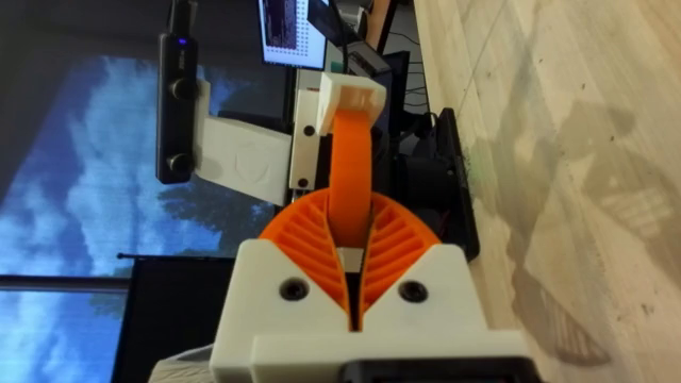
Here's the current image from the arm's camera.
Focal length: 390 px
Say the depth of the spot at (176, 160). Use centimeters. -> 25.6
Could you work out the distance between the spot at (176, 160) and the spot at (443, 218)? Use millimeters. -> 303
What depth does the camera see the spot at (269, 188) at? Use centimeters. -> 28.1
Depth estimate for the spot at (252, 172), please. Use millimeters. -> 278
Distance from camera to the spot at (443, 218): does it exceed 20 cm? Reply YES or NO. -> YES
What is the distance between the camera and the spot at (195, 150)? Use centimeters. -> 26.4
